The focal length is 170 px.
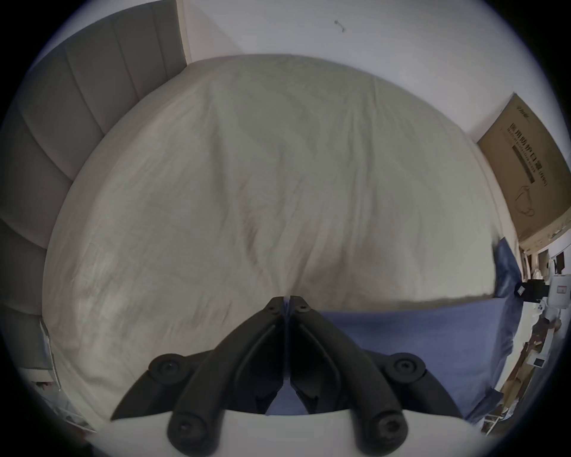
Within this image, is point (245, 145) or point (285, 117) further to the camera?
point (285, 117)

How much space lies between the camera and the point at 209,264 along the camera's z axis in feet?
0.424

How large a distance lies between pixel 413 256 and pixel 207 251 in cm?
20.4

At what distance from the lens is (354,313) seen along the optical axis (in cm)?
12.3

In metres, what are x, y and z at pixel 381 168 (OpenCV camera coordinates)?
(0.121, -0.078, 0.185)

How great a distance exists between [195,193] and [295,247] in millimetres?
111

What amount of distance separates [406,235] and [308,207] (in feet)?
0.372

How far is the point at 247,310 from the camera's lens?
11.9 cm

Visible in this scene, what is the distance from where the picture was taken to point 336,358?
0.052 m

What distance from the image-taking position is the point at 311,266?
13.6 centimetres

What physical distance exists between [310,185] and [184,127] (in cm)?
20.6

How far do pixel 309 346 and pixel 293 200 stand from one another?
0.397 feet

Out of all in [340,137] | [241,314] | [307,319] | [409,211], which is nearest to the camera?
[307,319]

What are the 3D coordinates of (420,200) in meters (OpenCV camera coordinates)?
(0.178, -0.039, 0.175)

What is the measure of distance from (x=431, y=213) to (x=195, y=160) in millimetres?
305

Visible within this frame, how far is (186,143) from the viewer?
17.8 cm

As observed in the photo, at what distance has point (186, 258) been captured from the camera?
0.423 ft

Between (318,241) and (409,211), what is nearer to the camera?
(318,241)

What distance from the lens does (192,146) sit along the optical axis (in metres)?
0.176

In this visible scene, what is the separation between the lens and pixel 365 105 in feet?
0.836

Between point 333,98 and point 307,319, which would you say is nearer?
point 307,319

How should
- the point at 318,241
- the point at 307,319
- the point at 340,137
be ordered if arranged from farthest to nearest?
the point at 340,137 > the point at 318,241 > the point at 307,319

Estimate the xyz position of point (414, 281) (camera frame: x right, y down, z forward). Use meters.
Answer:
(0.133, 0.054, 0.136)
